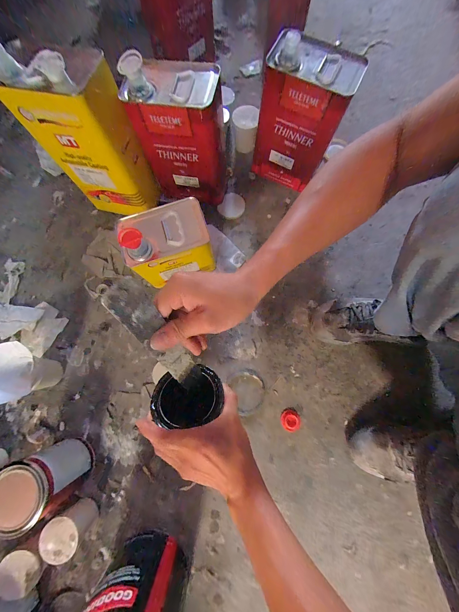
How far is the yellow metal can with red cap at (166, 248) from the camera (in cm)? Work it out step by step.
Endpoints: (122, 255), (207, 227)
Physical size ~ 20.5 cm
Size in the image = sqrt((207 - 122)**2 + (255 - 227)**2) = 89 px
Focal length ~ 220 px
Depth = focal length * physical size / size in the image = 220 * 20.5 / 89 = 50.7 cm
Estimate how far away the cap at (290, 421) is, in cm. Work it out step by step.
Endpoints: (290, 407), (290, 432)
Physical size ~ 5.7 cm
Size in the image = 432 - 407 = 25 px
Depth = focal length * physical size / size in the image = 220 * 5.7 / 25 = 50.2 cm
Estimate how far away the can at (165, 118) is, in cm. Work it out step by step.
Endpoints: (168, 60), (177, 199)
Physical size ~ 32.3 cm
Size in the image = sqrt((177 - 168)**2 + (199 - 60)**2) = 139 px
Depth = focal length * physical size / size in the image = 220 * 32.3 / 139 = 51.1 cm
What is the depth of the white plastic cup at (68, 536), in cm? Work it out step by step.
Endpoints: (88, 498), (47, 564)
Physical size ~ 15.5 cm
Size in the image = sqrt((88 - 47)**2 + (564 - 498)**2) = 78 px
Depth = focal length * physical size / size in the image = 220 * 15.5 / 78 = 43.7 cm
